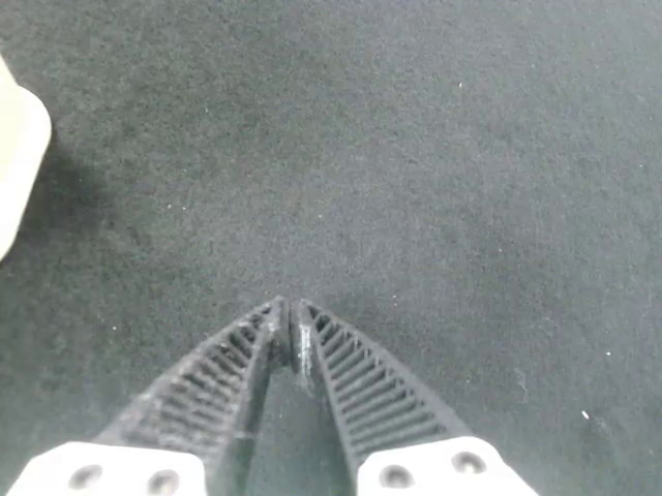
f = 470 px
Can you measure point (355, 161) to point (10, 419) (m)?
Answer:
Around 0.157 m.
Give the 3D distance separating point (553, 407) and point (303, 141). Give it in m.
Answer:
They're about 0.159 m apart.
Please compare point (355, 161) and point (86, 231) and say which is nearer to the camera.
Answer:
The nearer one is point (86, 231).
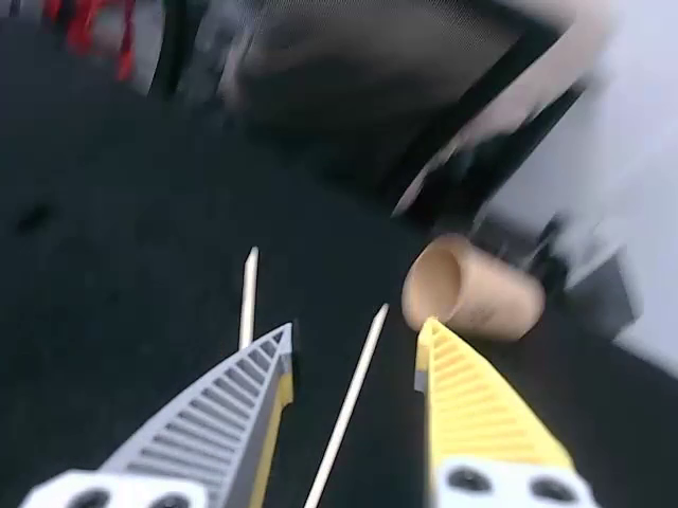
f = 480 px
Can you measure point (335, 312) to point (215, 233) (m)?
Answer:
Around 0.104 m.
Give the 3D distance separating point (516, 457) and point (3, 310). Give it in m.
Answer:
They're about 0.281 m apart.
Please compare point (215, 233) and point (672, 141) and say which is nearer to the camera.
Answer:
The nearer one is point (215, 233).
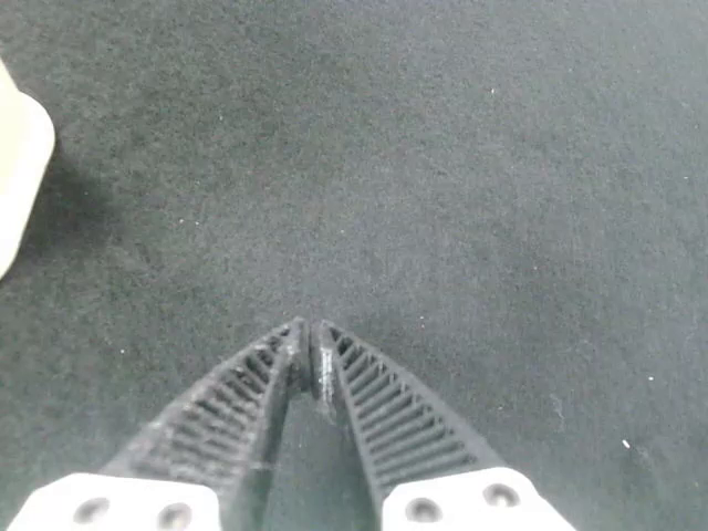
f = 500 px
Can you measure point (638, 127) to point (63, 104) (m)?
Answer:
Around 0.269 m.
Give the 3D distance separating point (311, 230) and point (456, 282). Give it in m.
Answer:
They're about 0.063 m apart.
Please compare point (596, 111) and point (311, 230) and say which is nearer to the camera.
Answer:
The nearer one is point (311, 230).
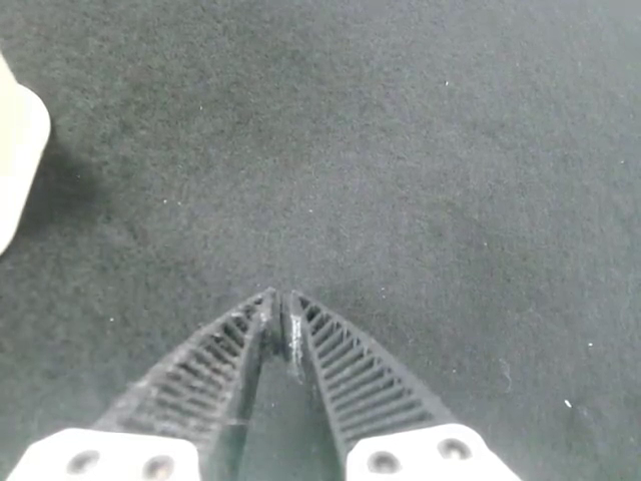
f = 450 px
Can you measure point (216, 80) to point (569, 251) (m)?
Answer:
Around 0.192 m.
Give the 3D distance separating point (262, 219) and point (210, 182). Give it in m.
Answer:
They're about 0.026 m apart.
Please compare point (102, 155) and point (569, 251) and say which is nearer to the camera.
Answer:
The nearer one is point (102, 155).
